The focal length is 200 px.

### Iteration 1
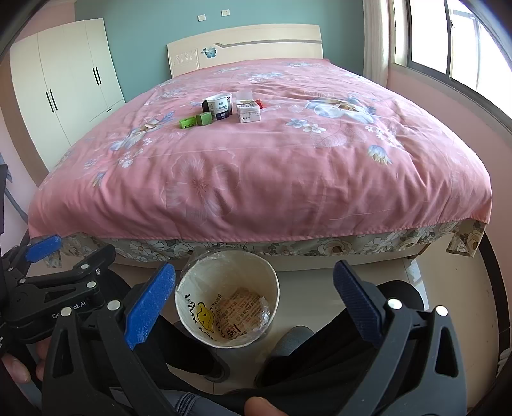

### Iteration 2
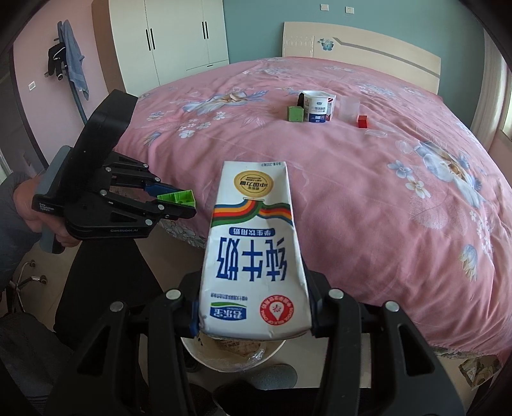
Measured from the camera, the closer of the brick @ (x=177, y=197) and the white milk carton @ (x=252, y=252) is the white milk carton.
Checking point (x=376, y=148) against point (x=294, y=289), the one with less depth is point (x=294, y=289).
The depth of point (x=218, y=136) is 0.328 metres.
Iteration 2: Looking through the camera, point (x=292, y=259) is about 0.090 metres away.
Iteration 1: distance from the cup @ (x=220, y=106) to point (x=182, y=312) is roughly 0.517 metres
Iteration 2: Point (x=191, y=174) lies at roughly 0.304 metres from the camera.
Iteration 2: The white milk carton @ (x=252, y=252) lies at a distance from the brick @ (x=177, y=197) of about 0.157 metres.
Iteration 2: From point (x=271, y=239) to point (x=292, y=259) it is 0.016 metres.
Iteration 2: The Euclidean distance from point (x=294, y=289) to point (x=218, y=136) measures 0.308 metres.
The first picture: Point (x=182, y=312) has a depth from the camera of 0.403 metres.
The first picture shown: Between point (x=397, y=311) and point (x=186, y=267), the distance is 0.475 metres.
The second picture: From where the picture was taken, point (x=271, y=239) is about 0.100 metres away.
